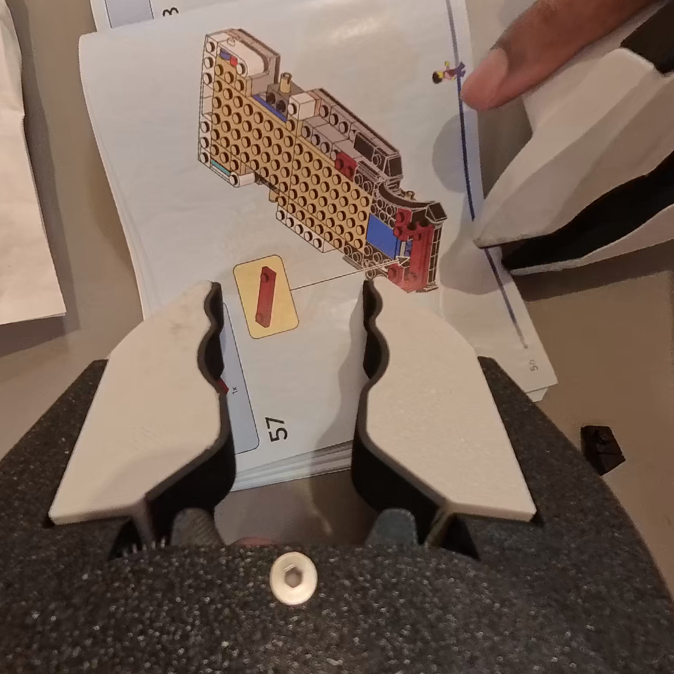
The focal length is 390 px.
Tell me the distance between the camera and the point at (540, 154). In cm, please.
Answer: 10.4cm
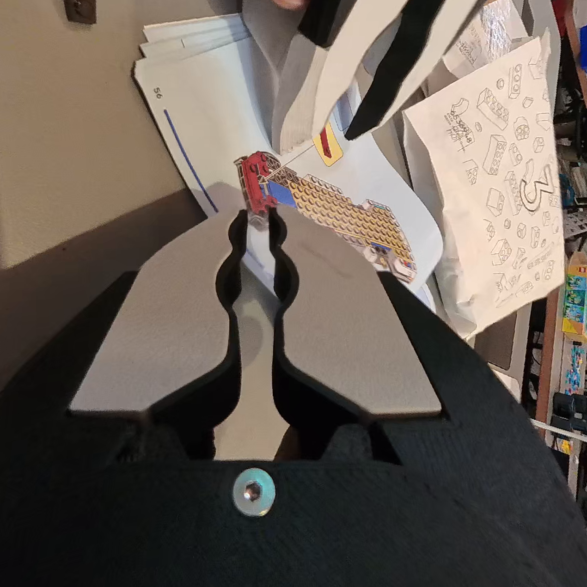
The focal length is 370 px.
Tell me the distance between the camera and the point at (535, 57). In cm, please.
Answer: 25.3cm
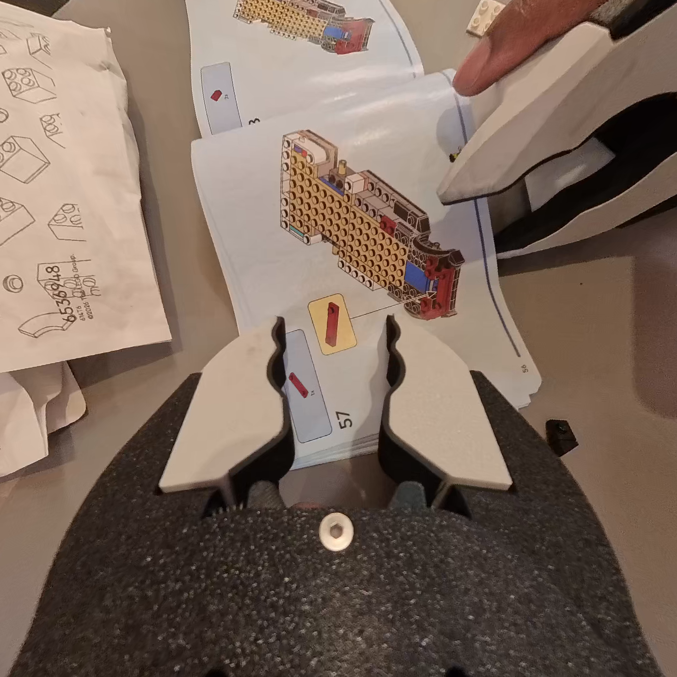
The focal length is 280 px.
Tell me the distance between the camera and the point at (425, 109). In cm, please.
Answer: 12.7cm
